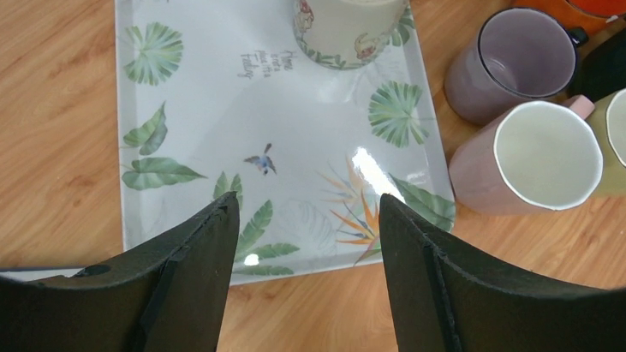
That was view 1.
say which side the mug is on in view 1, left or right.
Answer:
right
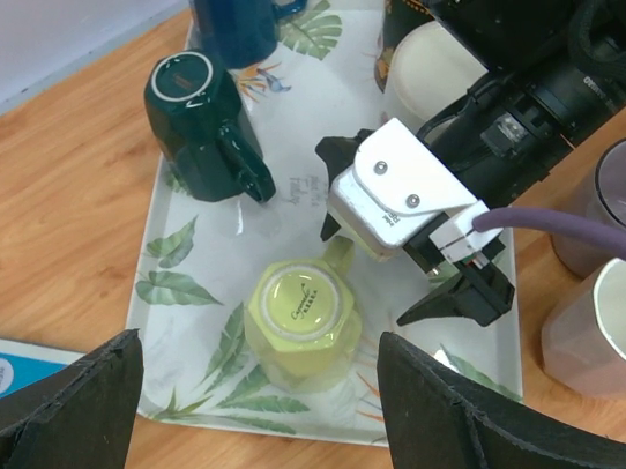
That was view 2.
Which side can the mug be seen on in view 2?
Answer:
left
